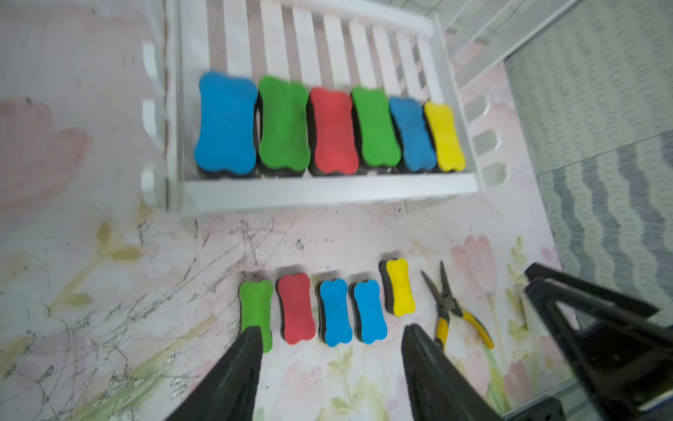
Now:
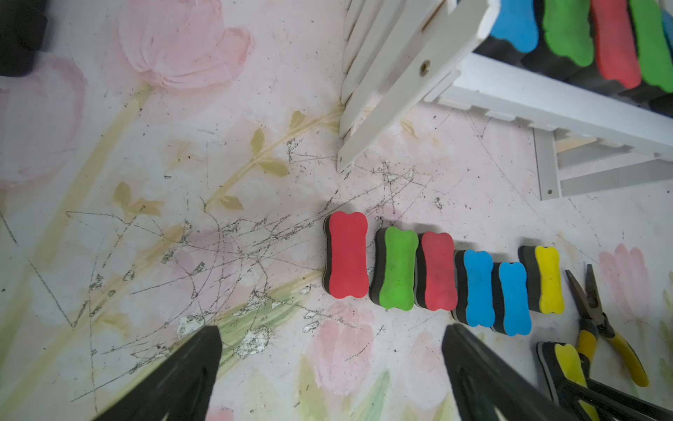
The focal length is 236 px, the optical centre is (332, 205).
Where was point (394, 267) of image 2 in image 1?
[251, 317]
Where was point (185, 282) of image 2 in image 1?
[33, 390]
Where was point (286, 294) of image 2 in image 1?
[149, 369]
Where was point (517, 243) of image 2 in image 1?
[377, 259]
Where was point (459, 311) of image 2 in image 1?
[322, 335]
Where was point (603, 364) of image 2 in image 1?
[460, 339]
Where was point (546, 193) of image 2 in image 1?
[398, 212]
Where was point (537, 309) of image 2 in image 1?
[393, 314]
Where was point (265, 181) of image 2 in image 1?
[116, 269]
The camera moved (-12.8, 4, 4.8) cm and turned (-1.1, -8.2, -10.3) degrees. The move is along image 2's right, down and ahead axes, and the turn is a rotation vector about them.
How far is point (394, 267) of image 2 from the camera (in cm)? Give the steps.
Same point in image 1: (251, 317)
Lens distortion: small, but non-square pixels can throw off triangulation
Depth by eye ≈ 22.2 cm
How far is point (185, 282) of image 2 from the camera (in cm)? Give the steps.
Same point in image 1: (33, 390)
Lens distortion: small, but non-square pixels can throw off triangulation
Depth by eye ≈ 19.2 cm
